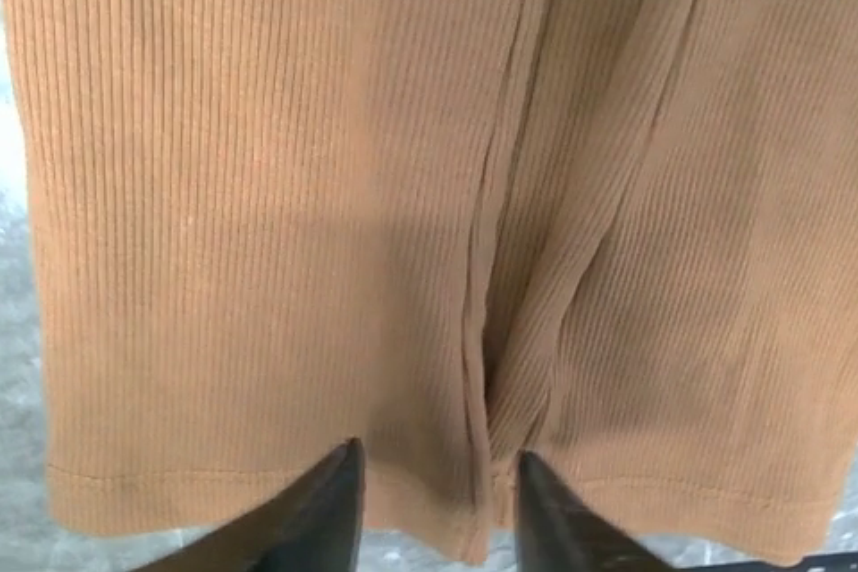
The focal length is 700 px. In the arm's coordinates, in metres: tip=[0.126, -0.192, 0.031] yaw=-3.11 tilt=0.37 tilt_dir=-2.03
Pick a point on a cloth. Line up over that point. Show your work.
Cloth: pixel (621, 213)
Going straight down, the gripper lands at: (428, 421)
Error right in the picture ≈ 0.041 m
Error up in the picture ≈ 0.046 m
Picture right, in the arm's axes = (cos(yaw), sin(yaw)) = (cos(-3.11), sin(-3.11)) = (-1.000, -0.032)
Picture up, in the arm's axes = (-sin(yaw), cos(yaw)) = (0.032, -1.000)
Move = error right × picture right + error up × picture up = 0.041 × (-1.000, -0.032) + 0.046 × (0.032, -1.000) = (-0.040, -0.047) m
Goal = tip + move = (0.126, -0.192) + (-0.040, -0.047) = (0.086, -0.239) m
Length of the move = √((-0.040)² + (-0.047)²) = 0.062 m
Lined up before the move (within 0.02 m)? 0.062 ≥ 0.02, so no
